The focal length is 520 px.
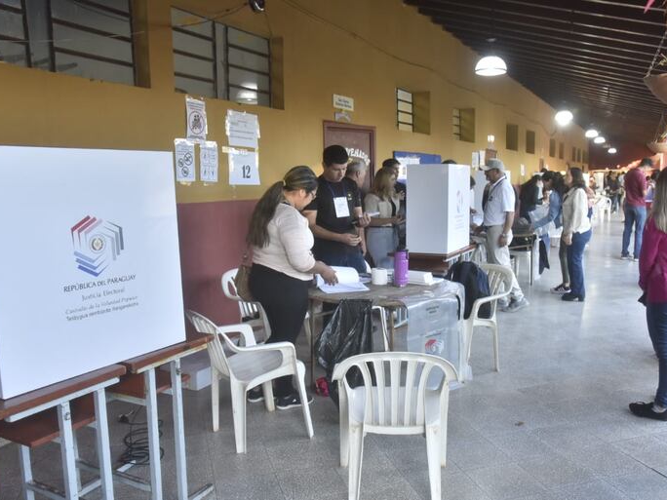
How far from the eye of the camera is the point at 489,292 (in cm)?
368

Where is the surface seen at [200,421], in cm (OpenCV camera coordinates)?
(-77, 99, 305)

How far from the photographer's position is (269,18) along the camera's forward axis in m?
4.66

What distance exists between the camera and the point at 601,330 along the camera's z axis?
181 inches

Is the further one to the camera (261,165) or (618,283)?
(618,283)

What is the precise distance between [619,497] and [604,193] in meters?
19.9

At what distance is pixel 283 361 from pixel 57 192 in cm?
157

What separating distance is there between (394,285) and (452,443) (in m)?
1.00

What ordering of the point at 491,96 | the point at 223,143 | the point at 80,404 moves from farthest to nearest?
the point at 491,96
the point at 223,143
the point at 80,404

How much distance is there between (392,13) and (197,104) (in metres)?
3.78

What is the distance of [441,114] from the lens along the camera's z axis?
8.12 m

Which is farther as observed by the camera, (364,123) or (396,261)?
(364,123)

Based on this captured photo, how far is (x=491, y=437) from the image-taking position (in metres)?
2.75

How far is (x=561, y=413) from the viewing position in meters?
3.00

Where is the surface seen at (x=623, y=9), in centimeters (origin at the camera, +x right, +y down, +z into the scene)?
(286, -238, 509)

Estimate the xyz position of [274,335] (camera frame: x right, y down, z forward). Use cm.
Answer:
(-34, 49, 300)

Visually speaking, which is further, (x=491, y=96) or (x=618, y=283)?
(x=491, y=96)

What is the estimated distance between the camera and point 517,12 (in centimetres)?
602

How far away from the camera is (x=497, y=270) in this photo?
13.0ft

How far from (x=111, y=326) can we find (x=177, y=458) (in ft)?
2.34

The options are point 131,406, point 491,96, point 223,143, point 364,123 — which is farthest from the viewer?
point 491,96

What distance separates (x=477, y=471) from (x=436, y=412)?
1.58 feet

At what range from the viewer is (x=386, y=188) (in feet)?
16.8
